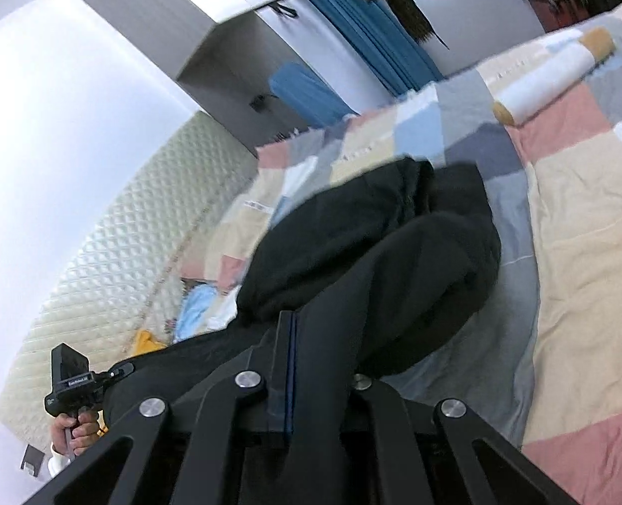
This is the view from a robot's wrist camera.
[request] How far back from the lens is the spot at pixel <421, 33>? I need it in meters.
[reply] Estimated at 1.163 m.
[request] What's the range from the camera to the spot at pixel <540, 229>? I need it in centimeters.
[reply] 33.4 cm, roughly.
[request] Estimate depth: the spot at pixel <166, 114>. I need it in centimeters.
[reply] Its depth is about 139.4 cm.
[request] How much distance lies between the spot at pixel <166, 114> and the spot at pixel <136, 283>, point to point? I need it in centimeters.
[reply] Somewhere around 91.3 cm.
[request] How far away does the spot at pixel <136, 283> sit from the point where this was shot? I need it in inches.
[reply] It's 42.7 in away.
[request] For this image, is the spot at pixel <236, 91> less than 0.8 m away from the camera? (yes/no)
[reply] no
